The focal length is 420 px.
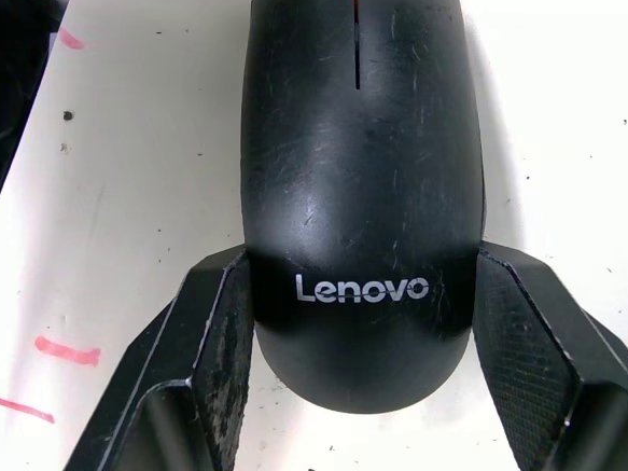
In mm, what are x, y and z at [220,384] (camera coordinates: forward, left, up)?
(67, 15, -23)

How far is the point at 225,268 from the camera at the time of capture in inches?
3.13

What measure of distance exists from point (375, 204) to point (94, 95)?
10.2 cm

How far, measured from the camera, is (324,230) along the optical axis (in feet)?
0.271

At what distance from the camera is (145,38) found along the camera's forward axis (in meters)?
0.131

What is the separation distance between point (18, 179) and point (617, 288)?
7.04 inches

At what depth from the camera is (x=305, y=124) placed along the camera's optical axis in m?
0.088

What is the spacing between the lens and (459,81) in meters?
0.095

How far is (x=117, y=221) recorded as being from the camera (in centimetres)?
12.8

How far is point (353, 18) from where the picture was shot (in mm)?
91

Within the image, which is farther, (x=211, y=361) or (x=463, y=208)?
(x=463, y=208)

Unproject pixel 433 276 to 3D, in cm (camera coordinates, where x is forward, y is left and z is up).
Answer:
(8.4, -2.4, -0.8)

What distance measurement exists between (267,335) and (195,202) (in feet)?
0.167

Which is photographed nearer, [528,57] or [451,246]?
[451,246]

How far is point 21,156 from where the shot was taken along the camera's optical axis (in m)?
0.133

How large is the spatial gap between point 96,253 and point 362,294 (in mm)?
88

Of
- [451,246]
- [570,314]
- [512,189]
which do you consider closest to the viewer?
[570,314]

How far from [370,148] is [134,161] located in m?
0.079

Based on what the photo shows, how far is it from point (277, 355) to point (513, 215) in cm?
7.4

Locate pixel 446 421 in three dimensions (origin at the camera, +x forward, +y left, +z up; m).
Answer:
(0.114, -0.036, -0.050)

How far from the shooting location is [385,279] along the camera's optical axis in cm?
8.2

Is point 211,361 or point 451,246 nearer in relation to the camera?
point 211,361

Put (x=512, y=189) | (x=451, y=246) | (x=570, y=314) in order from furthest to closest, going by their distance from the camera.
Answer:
(x=512, y=189) → (x=451, y=246) → (x=570, y=314)
